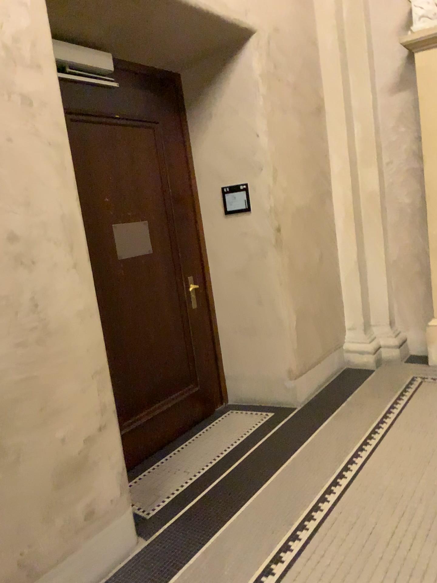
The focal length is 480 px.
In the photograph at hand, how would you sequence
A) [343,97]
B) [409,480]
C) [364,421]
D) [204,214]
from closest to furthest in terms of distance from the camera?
[409,480]
[364,421]
[204,214]
[343,97]

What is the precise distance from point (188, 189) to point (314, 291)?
1318 millimetres

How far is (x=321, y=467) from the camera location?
2.76 metres

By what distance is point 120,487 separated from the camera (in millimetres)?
2248

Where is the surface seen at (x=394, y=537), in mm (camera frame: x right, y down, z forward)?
(764, 1085, 2123)

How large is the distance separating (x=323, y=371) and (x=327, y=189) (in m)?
1.57

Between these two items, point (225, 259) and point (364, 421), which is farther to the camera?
point (225, 259)

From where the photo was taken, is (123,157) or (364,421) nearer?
(123,157)

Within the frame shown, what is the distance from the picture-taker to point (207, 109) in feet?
11.5

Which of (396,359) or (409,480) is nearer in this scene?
(409,480)

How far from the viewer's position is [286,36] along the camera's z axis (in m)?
3.69

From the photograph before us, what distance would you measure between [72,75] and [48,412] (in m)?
1.87

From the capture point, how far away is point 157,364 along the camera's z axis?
3279mm

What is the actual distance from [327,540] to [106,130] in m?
2.53

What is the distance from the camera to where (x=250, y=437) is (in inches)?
127

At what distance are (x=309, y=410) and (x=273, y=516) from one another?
129 centimetres

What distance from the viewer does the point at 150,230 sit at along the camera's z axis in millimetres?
3244

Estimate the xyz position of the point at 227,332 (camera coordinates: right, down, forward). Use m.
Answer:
(0.06, 0.33, 3.78)

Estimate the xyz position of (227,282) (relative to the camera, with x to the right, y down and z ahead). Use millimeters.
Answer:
(63, -56, 3699)

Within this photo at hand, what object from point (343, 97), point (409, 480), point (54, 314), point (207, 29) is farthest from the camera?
point (343, 97)

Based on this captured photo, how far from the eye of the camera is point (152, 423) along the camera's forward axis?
3.20m

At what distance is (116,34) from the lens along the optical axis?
2.76 m

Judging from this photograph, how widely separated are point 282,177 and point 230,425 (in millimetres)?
1846
